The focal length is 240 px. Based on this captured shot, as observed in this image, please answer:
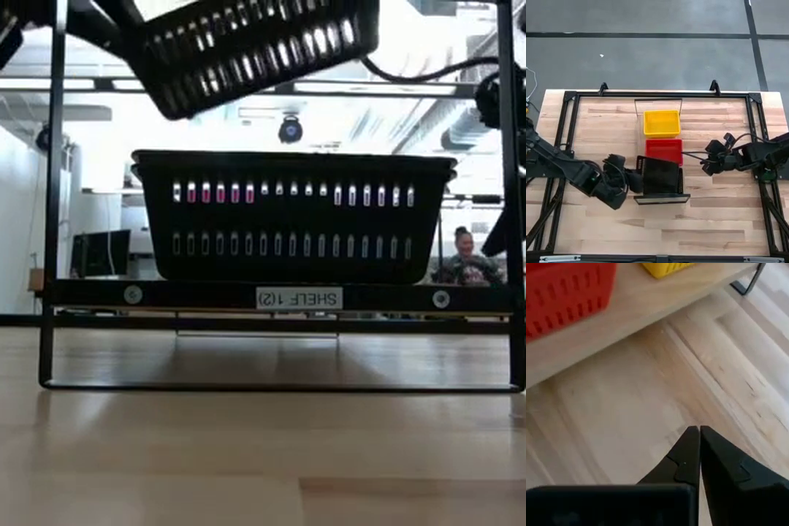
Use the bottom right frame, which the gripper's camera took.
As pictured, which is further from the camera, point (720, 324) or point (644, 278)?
point (720, 324)

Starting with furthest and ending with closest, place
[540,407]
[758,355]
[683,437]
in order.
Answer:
1. [758,355]
2. [540,407]
3. [683,437]

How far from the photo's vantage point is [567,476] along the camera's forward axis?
173 mm

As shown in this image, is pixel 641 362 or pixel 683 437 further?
pixel 641 362

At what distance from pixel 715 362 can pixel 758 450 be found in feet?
0.297

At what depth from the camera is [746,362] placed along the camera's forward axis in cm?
23.2

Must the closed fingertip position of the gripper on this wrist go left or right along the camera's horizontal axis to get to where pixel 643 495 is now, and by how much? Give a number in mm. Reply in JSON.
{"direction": "left", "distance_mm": 23}

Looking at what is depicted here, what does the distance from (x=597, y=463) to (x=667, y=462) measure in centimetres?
12.1

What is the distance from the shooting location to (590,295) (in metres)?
0.165

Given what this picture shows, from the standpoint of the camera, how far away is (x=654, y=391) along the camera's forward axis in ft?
0.681

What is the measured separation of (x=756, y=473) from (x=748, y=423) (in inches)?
6.00

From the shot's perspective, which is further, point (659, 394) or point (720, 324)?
point (720, 324)

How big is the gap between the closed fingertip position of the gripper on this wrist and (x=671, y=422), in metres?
0.090

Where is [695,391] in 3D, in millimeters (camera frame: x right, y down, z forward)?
(34, -3, 212)

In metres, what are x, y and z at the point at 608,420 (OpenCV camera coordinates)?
(-0.038, 0.021, 0.193)

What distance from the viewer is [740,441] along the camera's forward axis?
0.196 meters

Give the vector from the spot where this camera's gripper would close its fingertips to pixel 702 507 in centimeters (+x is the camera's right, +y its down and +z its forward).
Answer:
(1.3, 6.4, 6.4)

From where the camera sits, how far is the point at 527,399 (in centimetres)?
19.3

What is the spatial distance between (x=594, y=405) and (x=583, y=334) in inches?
2.21

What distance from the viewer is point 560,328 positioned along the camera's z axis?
6.91 inches

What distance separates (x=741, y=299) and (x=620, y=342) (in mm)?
153

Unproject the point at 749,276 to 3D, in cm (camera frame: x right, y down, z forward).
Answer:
(11.1, -14.2, 27.7)

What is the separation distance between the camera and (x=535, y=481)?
170 millimetres

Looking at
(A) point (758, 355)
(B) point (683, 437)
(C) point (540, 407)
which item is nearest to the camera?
(B) point (683, 437)

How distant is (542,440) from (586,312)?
9.9 cm

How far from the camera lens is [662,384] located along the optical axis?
0.211 meters

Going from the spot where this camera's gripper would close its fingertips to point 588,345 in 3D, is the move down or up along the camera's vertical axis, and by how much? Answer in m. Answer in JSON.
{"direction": "up", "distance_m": 0.054}
